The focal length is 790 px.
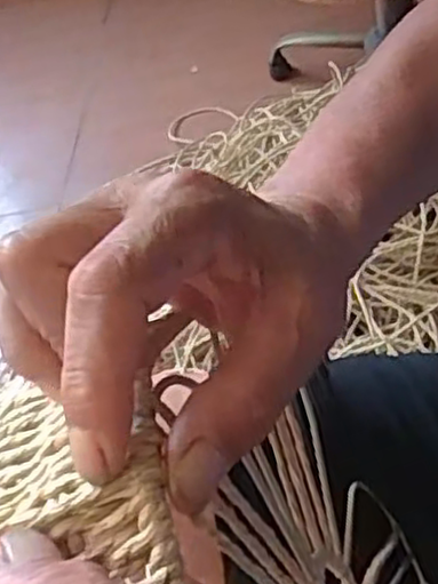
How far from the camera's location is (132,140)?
1.54 meters

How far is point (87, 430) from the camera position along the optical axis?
0.21 m

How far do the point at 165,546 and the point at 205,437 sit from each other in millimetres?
30

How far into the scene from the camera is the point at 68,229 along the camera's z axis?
0.772 ft

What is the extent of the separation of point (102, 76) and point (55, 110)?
0.468ft

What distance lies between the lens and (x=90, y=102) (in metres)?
1.63

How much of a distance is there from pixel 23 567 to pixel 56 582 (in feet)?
0.05

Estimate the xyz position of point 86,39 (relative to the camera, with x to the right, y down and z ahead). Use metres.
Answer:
(-0.304, -0.578, 1.757)

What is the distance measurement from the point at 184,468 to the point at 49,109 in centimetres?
150.0

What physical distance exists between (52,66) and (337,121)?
1453 millimetres

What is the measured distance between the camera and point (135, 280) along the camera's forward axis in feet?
0.71

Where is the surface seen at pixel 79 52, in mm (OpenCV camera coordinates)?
(-314, -540, 1731)

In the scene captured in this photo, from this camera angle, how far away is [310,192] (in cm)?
32.4

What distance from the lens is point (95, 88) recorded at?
165.3 centimetres

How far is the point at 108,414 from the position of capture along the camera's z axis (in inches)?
8.29

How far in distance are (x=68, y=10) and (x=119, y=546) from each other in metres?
1.81

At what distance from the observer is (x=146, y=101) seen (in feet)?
5.31

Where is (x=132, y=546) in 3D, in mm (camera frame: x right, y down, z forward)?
(-22, 66, 216)
